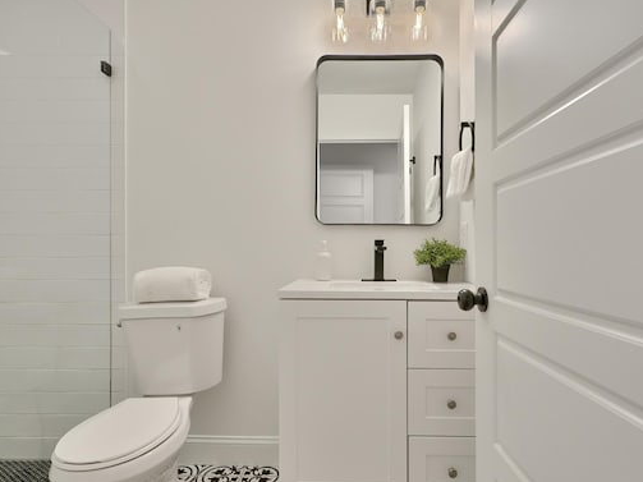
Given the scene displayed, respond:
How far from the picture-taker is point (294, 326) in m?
1.48

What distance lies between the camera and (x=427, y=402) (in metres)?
1.42

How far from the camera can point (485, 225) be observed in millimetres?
978

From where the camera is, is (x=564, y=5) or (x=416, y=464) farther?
(x=416, y=464)

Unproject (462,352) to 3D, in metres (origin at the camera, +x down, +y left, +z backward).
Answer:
(0.39, -0.50, -1.42)

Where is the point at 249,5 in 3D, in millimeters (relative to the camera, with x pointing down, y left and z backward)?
(-1127, 338, -2013)

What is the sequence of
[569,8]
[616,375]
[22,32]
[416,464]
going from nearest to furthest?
[616,375]
[569,8]
[416,464]
[22,32]

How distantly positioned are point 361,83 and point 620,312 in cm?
171

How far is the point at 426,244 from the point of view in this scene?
1.82 metres

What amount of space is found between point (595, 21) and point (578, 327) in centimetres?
43

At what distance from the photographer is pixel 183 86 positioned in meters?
2.04

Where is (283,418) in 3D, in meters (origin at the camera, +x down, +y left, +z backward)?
(0.63, 0.13, -1.47)

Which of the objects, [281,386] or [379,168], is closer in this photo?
[281,386]

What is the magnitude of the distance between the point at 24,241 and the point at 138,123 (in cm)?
72

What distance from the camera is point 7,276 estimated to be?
67.9 inches

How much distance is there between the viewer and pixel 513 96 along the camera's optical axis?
0.82m

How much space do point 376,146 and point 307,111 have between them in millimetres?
371

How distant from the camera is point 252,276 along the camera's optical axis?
1990mm

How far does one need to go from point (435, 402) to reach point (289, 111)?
4.69 ft

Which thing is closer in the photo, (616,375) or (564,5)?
(616,375)

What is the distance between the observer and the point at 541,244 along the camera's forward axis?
0.70 meters

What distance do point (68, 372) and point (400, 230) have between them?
1.60m

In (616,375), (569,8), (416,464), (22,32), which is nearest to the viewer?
(616,375)
